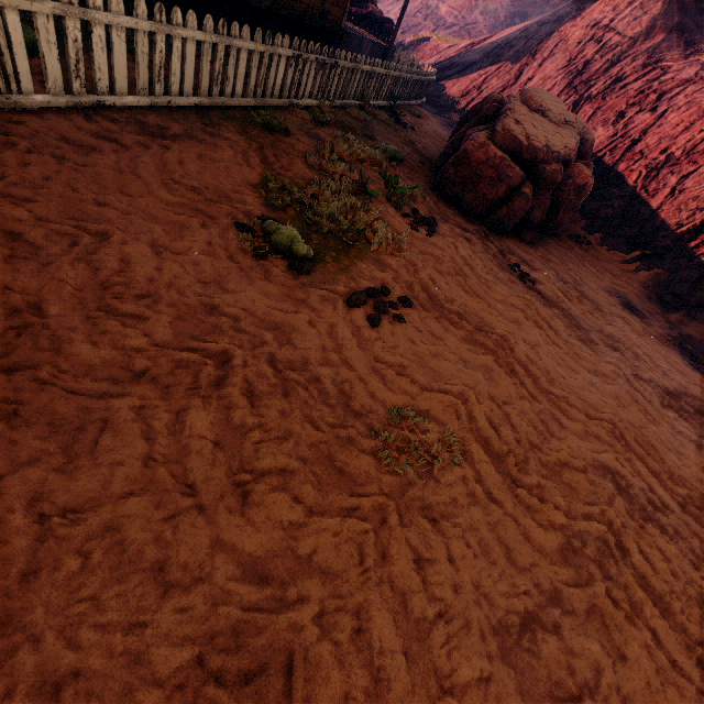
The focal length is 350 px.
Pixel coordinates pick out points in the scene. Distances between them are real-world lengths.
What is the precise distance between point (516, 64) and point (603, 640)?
18.4m

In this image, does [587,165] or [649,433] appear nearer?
[649,433]

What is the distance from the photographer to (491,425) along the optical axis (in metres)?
2.96

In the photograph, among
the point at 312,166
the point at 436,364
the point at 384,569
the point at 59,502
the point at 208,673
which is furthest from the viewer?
the point at 312,166

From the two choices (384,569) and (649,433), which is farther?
(649,433)

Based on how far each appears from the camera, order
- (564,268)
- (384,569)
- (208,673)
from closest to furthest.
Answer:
(208,673) < (384,569) < (564,268)

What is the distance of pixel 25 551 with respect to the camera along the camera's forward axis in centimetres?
139

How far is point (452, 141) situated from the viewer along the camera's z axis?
24.3 feet

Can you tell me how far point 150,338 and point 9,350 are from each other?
2.15ft

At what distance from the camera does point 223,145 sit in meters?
4.45

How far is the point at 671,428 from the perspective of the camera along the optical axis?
13.8 feet

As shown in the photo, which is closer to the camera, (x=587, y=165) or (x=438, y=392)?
(x=438, y=392)

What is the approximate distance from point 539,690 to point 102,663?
6.61 feet

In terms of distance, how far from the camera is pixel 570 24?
13203 mm

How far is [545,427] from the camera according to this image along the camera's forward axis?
3.22 metres

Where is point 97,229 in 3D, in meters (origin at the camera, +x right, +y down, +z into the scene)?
(-1.93, -0.93, 2.67)

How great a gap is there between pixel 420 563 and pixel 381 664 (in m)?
0.51

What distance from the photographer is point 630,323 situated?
6.12 m

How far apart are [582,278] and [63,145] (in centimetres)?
792

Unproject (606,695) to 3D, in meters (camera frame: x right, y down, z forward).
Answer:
(1.36, 1.84, 1.89)

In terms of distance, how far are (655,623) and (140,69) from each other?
692 cm

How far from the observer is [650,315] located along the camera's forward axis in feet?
22.7

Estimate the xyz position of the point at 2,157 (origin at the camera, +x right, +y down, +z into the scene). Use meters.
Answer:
(-2.79, -1.55, 2.82)
